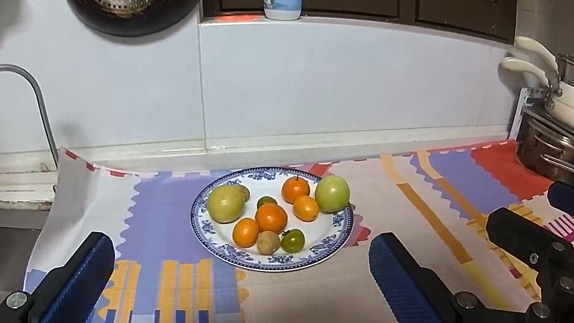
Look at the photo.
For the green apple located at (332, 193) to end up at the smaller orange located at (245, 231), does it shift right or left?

left

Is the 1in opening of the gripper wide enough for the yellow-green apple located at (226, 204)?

nope

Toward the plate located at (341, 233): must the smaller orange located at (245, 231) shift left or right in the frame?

right

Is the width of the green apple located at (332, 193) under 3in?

yep

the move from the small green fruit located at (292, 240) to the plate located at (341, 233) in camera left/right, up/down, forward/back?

2.6in right, 0.0in up, 0.7in forward

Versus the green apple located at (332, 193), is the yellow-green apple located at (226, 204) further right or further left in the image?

left

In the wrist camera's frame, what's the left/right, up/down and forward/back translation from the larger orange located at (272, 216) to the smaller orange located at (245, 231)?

1.3in left, 0.6in down, 0.5in back

